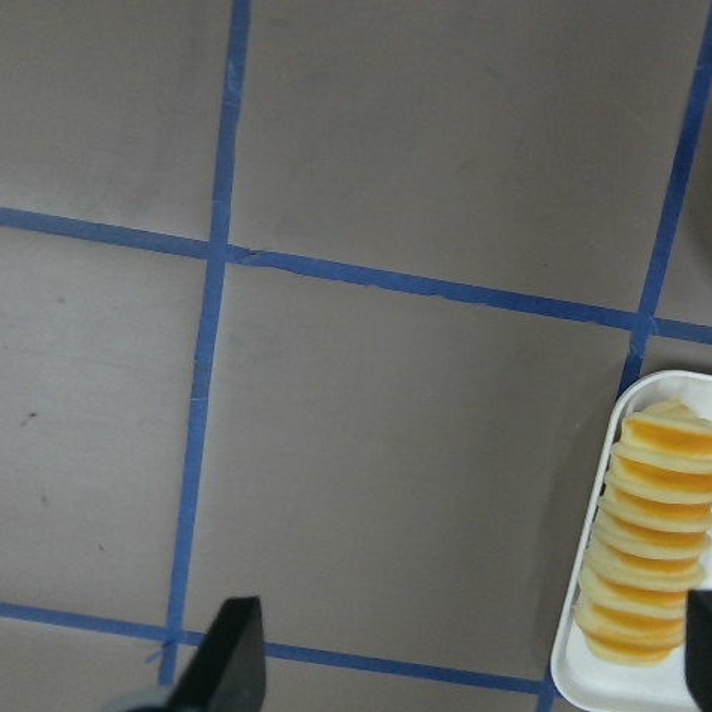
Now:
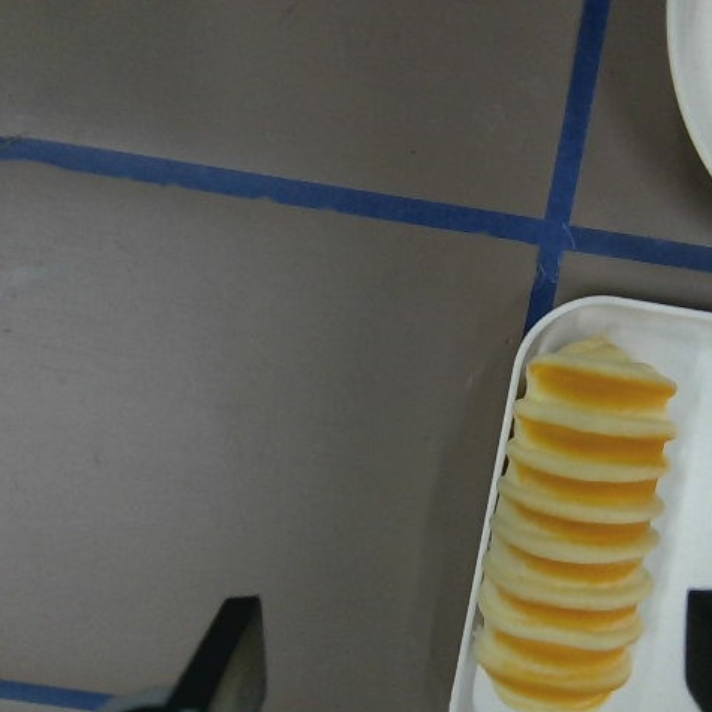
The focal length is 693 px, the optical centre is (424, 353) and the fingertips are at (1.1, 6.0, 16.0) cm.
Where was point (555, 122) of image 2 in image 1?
[648, 245]
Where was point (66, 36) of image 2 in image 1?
[303, 181]
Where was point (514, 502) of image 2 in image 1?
[612, 516]
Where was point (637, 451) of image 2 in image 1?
[701, 483]
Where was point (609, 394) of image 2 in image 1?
[684, 444]
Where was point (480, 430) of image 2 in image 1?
[583, 463]
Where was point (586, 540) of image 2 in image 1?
[663, 543]
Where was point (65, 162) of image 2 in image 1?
[297, 269]
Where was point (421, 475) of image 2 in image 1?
[538, 493]
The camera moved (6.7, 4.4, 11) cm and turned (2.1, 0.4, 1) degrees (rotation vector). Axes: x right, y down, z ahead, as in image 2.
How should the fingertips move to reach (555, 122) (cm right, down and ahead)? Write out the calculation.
In image 1: (648, 245)
Lens distortion: small
Corrected for the turn = (648, 245) rotated by (-2.1, -0.4, -1) degrees = (640, 267)
Shift in y = 267 - 122 = 145 px
Pixels from centre = 267 - 353 = -86 px
Depth = (focal length · move down - pixels from centre · move ahead) / shift = (693 · 4.4 - (-86) · 11) / 145 = (3049.2 - (-946)) / 145 = 3995.2 / 145 = 27.6 cm
Right of the camera = (x - centre x) · depth / focal length = (555 - 424) · 27.6 / 693 = 5.2 cm
Down from the camera = (y - centre y) · depth / focal length = (122 - 353) · 27.6 / 693 = -9.2 cm
From the fingertips = (right, down, depth) - fingertips = (5.2, -9.2, 27.6) - (1.1, 6.0, 16.0) = (4.1, -15.2, 11.6) cm
Would the fingertips close on that exact spot? no
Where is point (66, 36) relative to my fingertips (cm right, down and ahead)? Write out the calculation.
In image 1: (303, 181)
Lens distortion: small
Corrected for the turn = (303, 181) rotated by (-2.1, -0.4, -1) degrees = (296, 210)
Shift in x = 296 - 66 = 230 px
Pixels from centre = 296 - 424 = -128 px
Depth = (focal length · move right - pixels from centre · move ahead) / shift = (693 · 6.7 - (-128) · 11) / 230 = (4643.1 - (-1408)) / 230 = 6051.1 / 230 = 26.3 cm
Right of the camera = (x - centre x) · depth / focal length = (66 - 424) · 26.3 / 693 = -13.6 cm
Down from the camera = (y - centre y) · depth / focal length = (36 - 353) · 26.3 / 693 = -12.0 cm
From the fingertips = (right, down, depth) - fingertips = (-13.6, -12.0, 26.3) - (1.1, 6.0, 16.0) = (-14.7, -18.0, 10.3) cm
Would the fingertips close on that exact spot? no
